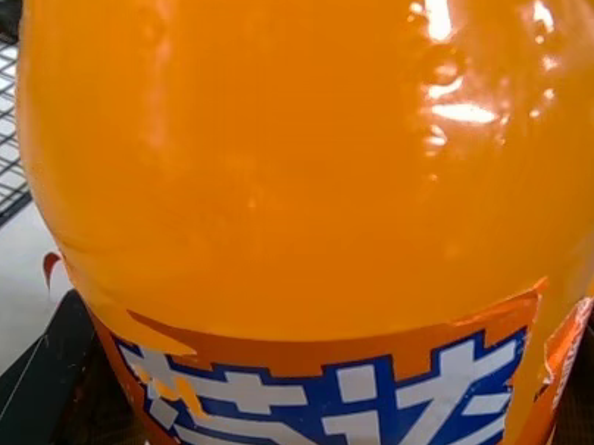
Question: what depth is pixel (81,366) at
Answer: 0.065 m

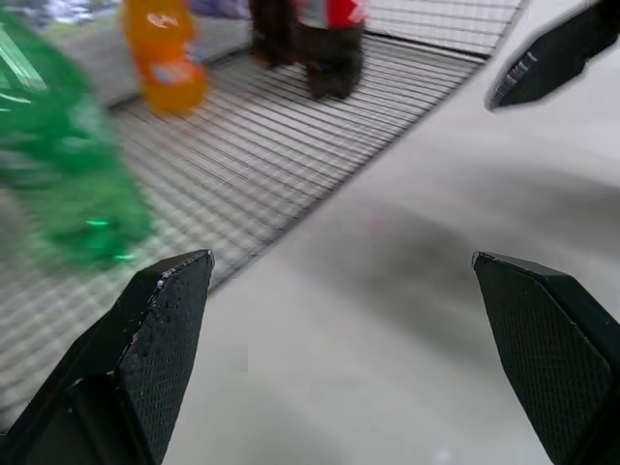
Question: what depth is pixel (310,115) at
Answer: 0.340 m

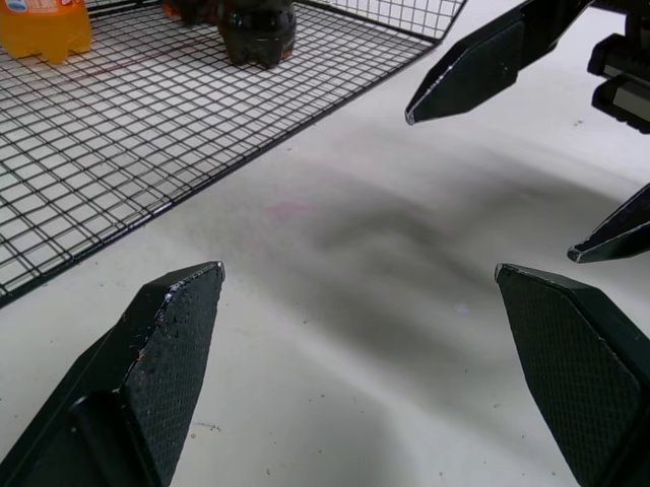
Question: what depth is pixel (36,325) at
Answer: 0.140 m

